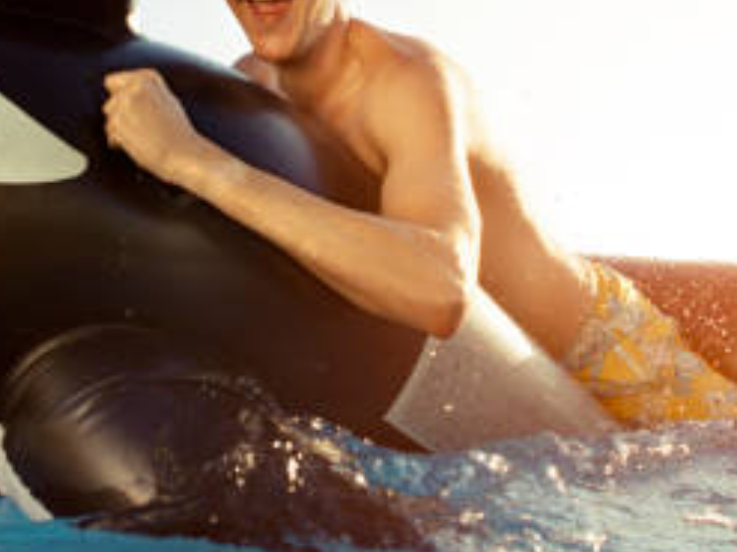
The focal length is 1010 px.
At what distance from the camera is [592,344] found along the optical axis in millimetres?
3637

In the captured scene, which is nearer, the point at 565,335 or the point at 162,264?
the point at 162,264

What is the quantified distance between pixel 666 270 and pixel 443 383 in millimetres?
1814

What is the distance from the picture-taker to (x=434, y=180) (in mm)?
2653

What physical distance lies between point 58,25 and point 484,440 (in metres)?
1.69

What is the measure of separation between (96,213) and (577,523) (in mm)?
1335

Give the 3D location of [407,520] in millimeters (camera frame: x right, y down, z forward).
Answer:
(71, 480, 2107)

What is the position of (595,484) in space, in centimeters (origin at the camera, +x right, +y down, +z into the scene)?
(60, 55, 288)

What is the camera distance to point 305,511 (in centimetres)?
204

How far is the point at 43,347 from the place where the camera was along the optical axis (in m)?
2.30

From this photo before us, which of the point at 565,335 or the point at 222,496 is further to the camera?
the point at 565,335

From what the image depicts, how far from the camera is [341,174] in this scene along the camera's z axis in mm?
2861

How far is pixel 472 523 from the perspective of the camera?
2.28m

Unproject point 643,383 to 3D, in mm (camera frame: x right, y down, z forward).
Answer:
(940, 358, 3684)

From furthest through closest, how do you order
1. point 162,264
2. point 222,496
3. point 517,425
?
point 517,425 → point 162,264 → point 222,496

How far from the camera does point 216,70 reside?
2851 mm

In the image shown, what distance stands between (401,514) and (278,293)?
27.9 inches

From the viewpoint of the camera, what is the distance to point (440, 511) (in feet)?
7.39

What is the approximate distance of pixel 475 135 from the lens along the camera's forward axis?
3.20 m

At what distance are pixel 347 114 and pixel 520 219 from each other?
0.73m

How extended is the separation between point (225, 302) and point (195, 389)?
31 cm

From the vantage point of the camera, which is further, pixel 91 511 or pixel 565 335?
pixel 565 335

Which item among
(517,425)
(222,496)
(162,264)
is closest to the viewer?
(222,496)
